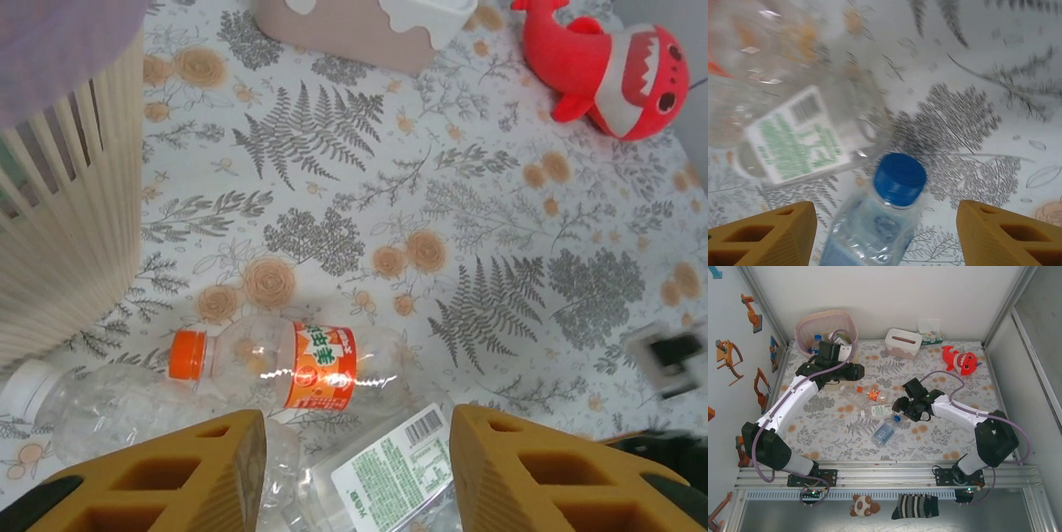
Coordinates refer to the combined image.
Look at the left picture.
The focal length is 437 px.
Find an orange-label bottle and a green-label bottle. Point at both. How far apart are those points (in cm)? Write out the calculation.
Orange-label bottle: at (300, 367), depth ≈ 27.0 cm
Green-label bottle: at (393, 471), depth ≈ 29.3 cm
Difference in the image plane ≈ 9.7 cm
Depth difference = 29.3 - 27.0 = 2.3 cm
Straight-line distance = √(difference in the image plane² + depth difference²) = √(9.7² + 2.3²) = 10.0 cm
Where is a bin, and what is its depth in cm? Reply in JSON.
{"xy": [66, 222], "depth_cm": 14.4}
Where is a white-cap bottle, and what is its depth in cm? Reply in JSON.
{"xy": [28, 388], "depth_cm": 23.0}
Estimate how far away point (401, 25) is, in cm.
38.2
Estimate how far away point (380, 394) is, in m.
0.316
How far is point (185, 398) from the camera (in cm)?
26.7
